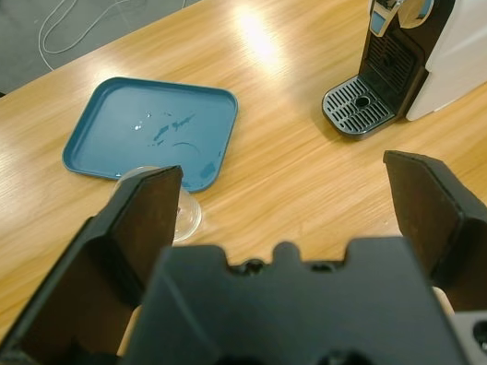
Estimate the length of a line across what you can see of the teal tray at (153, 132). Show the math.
Real size ≈ 23.9 cm
Edge pixels: (78, 120), (228, 144)
Apparent size = √((228 − 78)² + (144 − 120)²) = 152 px
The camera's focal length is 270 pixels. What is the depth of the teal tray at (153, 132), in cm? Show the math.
Distance from the camera = focal length × real size ÷ apparent size = 270 × 23.9 ÷ 152 = 42.5 cm
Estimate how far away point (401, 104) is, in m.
0.341
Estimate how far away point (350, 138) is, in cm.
38.2
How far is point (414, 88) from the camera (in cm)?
31.3
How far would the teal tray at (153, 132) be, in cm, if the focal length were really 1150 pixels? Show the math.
Distance from the camera = focal length × real size ÷ apparent size = 1150 × 23.9 ÷ 152 = 180.8 cm
